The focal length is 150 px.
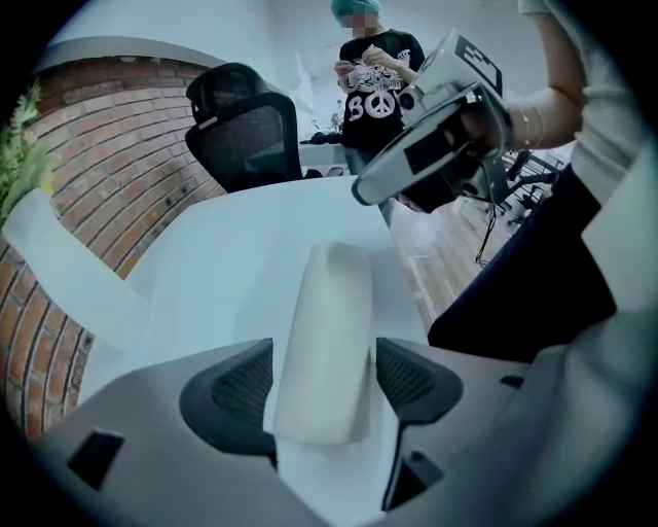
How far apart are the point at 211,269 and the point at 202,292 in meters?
0.042

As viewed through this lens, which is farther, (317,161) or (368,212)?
(317,161)

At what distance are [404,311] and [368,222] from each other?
0.488ft

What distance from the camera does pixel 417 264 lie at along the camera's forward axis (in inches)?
40.50

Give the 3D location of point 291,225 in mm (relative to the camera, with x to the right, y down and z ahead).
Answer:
(-64, -61, 252)

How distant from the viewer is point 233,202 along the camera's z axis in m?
0.365

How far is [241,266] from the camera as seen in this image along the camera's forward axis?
0.200 meters

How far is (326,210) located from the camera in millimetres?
275

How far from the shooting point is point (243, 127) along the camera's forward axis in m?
0.357

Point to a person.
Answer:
(374, 81)

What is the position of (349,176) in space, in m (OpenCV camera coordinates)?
(0.053, -0.238, 0.396)

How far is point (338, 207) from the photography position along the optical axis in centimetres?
27.8

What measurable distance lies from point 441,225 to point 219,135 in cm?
173.0

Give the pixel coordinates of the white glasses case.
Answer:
(329, 319)

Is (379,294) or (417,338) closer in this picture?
(417,338)

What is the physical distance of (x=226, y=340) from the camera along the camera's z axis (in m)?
0.131

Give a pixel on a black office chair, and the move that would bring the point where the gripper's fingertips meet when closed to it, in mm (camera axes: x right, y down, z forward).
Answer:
(253,134), offset (-252, -464, 274)

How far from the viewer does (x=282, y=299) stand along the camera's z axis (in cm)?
16.0

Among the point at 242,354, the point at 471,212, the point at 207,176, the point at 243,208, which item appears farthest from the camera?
the point at 471,212

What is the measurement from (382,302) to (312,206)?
22.5cm
